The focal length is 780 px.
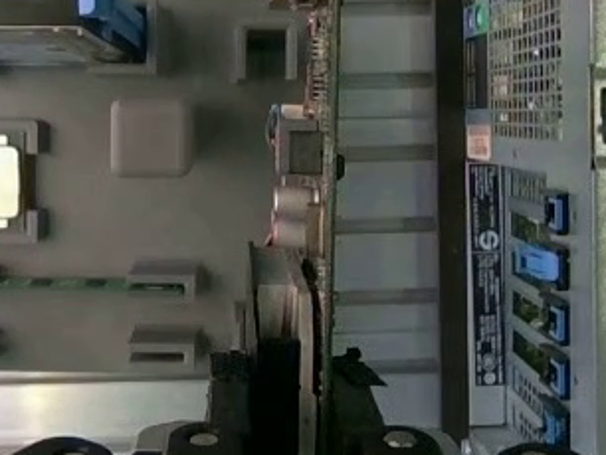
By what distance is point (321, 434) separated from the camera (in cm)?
13.9

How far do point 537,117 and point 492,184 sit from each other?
10.5cm

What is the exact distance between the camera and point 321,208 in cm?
14.4

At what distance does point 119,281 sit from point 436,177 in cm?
17.6

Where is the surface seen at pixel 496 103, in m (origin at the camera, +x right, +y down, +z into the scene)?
(0.089, -0.058, 0.364)

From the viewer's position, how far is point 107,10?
0.866 feet

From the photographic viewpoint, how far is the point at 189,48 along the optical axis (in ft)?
1.340

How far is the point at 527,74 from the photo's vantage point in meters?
0.321

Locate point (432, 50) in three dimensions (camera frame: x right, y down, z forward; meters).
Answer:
(0.070, -0.097, 0.421)

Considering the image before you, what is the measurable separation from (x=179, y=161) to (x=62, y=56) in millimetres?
107

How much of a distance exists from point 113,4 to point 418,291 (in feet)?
0.801

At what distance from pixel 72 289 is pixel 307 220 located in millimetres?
286

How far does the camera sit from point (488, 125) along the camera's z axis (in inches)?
14.76

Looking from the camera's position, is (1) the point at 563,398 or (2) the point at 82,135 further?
(2) the point at 82,135

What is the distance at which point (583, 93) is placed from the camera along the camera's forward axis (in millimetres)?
270

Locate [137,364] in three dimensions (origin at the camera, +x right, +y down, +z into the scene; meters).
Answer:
(-0.086, 0.071, 0.411)

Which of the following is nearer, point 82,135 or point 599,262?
point 599,262

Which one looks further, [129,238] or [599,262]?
[129,238]

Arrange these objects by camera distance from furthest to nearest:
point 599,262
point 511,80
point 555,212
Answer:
point 511,80
point 555,212
point 599,262

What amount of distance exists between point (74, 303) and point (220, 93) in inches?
5.41

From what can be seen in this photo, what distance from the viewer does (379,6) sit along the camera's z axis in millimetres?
418

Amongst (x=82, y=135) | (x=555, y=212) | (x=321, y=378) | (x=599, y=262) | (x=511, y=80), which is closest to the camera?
(x=321, y=378)

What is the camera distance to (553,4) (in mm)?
292
